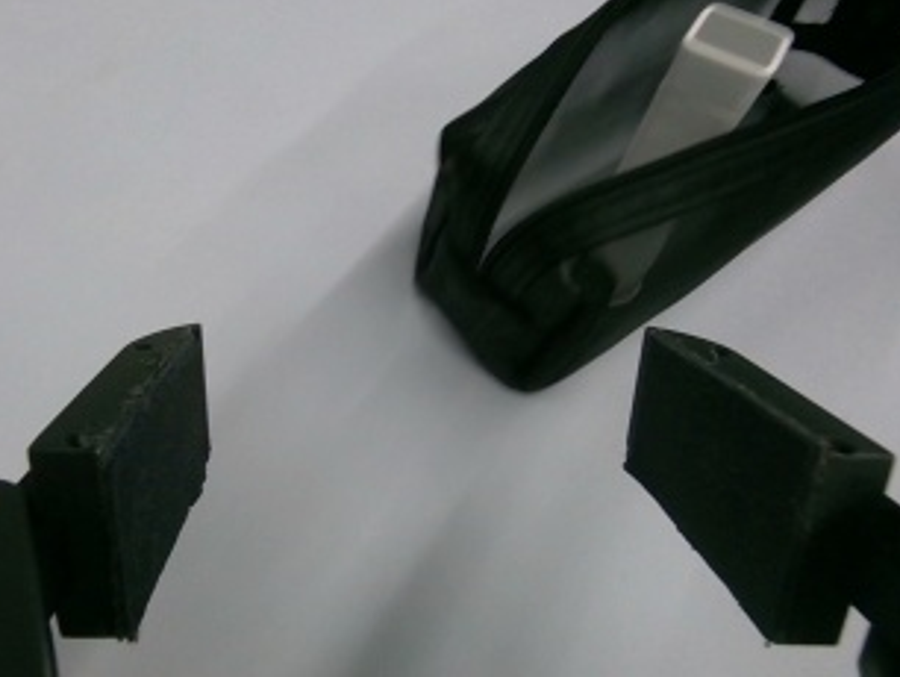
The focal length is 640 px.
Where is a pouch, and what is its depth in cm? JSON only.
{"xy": [530, 234], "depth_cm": 15.1}
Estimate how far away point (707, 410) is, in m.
0.08
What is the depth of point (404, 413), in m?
0.19
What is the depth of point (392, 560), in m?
0.17
